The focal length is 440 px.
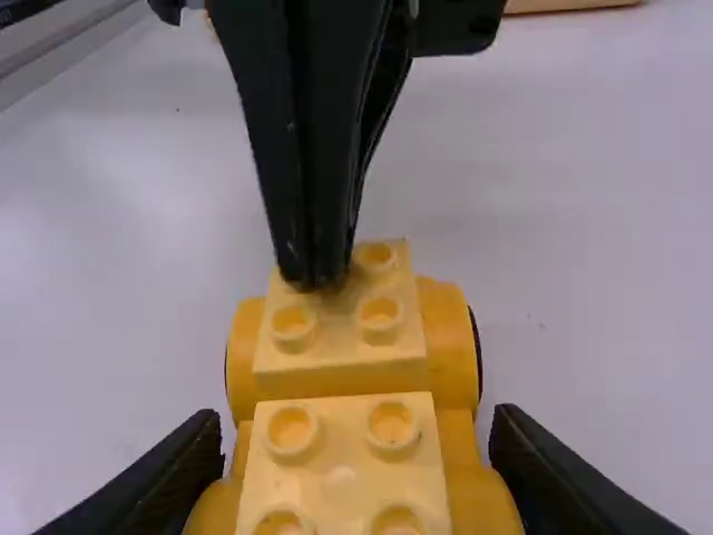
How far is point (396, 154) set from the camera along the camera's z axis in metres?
0.214

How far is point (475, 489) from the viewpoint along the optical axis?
0.076 meters

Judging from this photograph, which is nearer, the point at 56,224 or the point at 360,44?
the point at 360,44

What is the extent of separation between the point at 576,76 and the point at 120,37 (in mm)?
416

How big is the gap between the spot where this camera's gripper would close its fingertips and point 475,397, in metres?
0.027

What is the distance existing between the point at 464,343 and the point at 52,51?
419 mm

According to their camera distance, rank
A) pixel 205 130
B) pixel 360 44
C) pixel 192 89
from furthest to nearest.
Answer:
pixel 192 89
pixel 205 130
pixel 360 44

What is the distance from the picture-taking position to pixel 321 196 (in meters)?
0.076

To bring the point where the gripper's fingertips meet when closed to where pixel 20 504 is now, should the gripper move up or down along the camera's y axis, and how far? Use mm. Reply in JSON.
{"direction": "down", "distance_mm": 24}

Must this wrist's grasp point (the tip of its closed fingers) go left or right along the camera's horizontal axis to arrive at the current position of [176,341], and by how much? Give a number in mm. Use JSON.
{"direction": "left", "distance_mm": 60}

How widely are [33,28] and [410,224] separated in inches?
13.98

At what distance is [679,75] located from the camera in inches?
9.73

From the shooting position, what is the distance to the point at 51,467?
0.116 m

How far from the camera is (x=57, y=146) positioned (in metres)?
0.261

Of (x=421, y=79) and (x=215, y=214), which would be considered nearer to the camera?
(x=215, y=214)

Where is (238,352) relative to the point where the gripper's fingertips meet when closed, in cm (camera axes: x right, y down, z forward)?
(-2.7, -1.7, 0.3)

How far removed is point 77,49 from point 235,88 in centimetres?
18.7

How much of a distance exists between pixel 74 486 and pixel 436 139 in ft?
0.656

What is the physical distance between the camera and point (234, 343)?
0.324 feet

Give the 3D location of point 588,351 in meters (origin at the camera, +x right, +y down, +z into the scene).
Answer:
(0.067, 0.023, 0.125)

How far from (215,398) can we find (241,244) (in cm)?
6.9

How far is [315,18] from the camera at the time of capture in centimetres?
6.9

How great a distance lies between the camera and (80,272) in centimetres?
17.4

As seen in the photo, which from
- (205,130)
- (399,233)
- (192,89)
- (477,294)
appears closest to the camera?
(477,294)

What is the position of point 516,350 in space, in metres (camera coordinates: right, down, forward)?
(0.046, 0.023, 0.128)

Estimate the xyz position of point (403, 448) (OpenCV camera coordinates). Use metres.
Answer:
(0.007, 0.028, 0.070)

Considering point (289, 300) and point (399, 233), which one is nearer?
point (289, 300)
